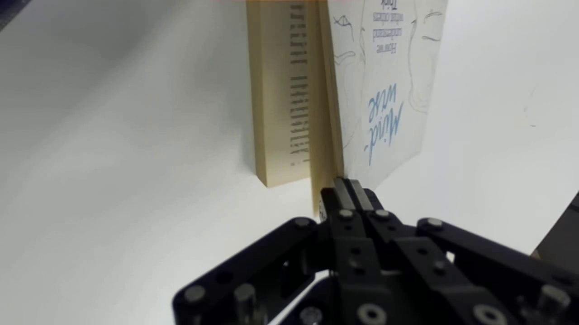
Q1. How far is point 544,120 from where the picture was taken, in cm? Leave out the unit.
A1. 38

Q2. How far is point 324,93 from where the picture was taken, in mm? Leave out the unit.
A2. 155

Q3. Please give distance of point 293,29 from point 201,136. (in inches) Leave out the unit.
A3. 4

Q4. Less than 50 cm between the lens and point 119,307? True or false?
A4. True

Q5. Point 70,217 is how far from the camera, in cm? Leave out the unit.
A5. 20

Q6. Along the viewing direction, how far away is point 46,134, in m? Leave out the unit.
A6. 0.18

